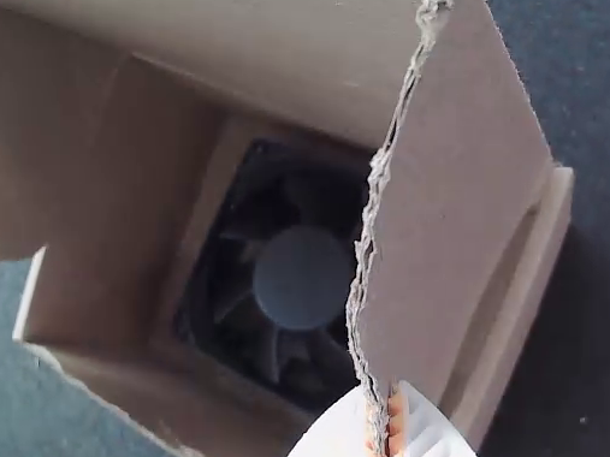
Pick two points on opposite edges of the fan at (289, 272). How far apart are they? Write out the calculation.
True size ≈ 10.1 cm
Edge pixels: (257, 380), (322, 162)
Apparent size = sqrt((322 - 257)^2 + (380 - 162)^2) = 227 px
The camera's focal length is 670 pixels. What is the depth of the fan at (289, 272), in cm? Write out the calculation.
Distance from the camera = focal length * true size / apparent size = 670 * 10.1 / 227 = 29.8 cm
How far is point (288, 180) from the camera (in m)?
0.279
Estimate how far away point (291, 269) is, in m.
0.273
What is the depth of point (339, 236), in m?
0.271
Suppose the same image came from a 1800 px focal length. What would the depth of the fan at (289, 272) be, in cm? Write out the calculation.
Distance from the camera = focal length * true size / apparent size = 1800 * 10.1 / 227 = 80.1 cm
